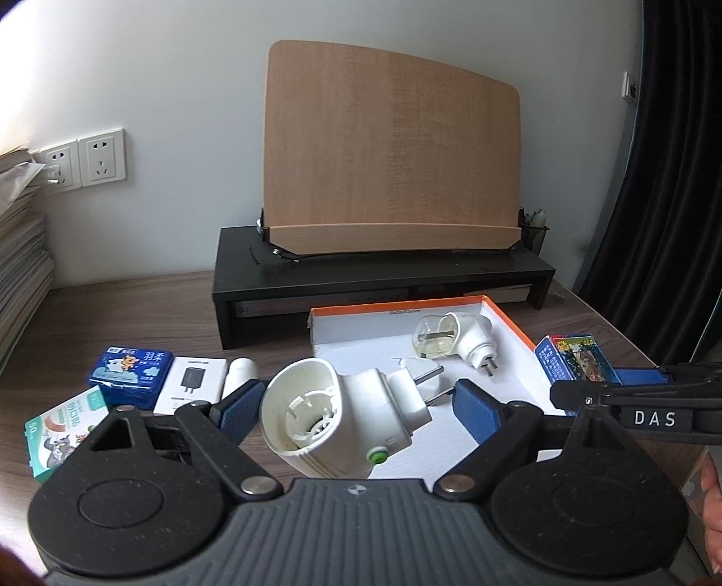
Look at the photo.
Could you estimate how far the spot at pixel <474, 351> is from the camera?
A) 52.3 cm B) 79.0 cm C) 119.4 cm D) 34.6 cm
D
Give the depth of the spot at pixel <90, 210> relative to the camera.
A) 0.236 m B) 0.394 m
B
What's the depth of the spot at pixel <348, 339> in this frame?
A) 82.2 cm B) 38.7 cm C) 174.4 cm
B
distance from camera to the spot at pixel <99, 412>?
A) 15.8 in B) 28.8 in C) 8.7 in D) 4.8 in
C
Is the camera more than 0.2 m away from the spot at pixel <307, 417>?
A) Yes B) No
B
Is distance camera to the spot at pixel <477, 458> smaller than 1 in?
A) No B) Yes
A
